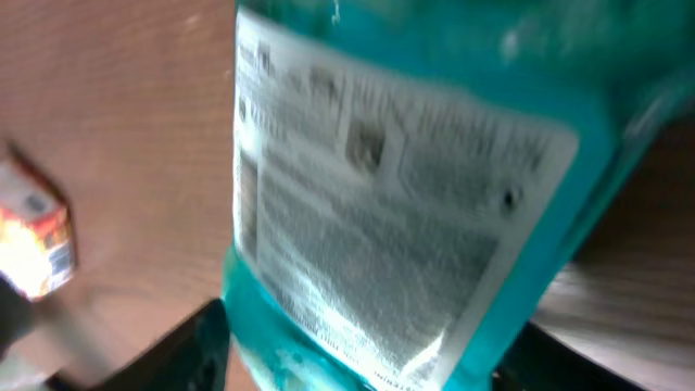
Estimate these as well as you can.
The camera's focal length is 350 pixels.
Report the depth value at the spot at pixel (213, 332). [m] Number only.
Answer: 0.081
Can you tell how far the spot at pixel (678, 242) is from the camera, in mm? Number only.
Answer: 63
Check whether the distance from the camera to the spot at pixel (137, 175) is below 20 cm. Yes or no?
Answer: yes
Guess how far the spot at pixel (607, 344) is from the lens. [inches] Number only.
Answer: 3.0
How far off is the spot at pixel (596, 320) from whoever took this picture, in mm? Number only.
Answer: 76
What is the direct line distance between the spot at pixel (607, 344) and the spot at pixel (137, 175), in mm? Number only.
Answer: 166
